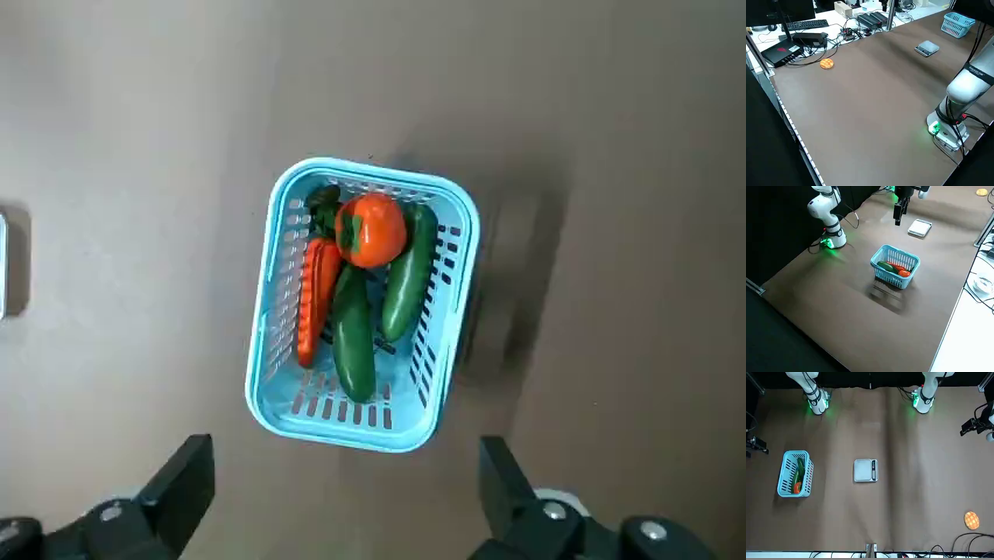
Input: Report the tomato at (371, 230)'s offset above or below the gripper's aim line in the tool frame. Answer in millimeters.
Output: up 71 millimeters
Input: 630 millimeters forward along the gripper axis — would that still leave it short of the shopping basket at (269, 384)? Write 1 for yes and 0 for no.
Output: 0
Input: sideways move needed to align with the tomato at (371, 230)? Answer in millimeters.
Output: right 4 millimeters
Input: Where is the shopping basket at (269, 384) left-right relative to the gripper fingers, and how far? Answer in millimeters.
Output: left 106 millimeters
